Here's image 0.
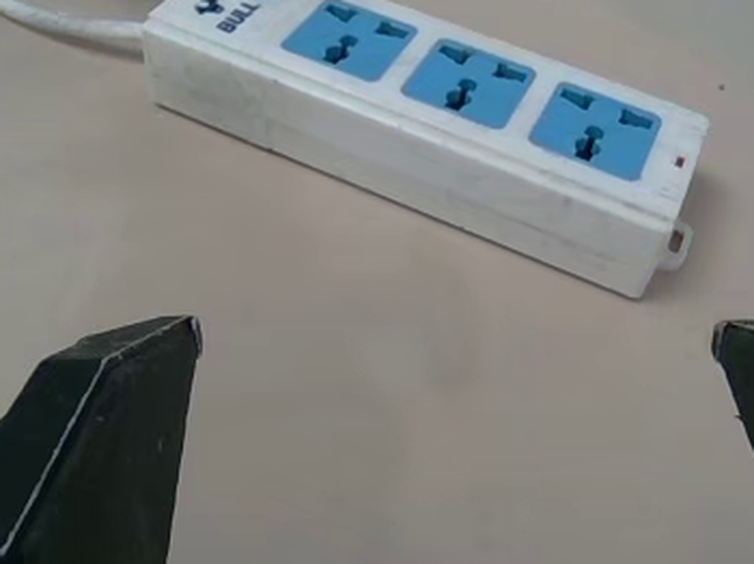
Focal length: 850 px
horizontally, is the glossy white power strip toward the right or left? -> left
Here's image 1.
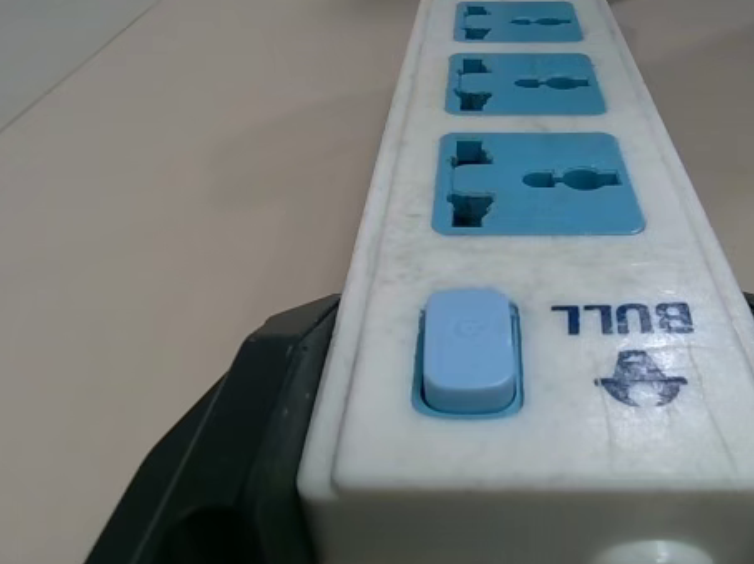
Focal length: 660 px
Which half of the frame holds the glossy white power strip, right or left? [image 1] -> right
